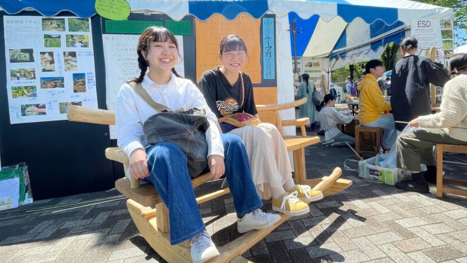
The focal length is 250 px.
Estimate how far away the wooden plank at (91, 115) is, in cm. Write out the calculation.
Edge pixels: (67, 113), (115, 119)
Physical size ≈ 30.3 cm
Apparent size = √((115 − 67)² + (119 − 113)²) = 48 px
Distance from the camera = focal length × physical size ÷ apparent size = 250 × 30.3 ÷ 48 = 157.8 cm
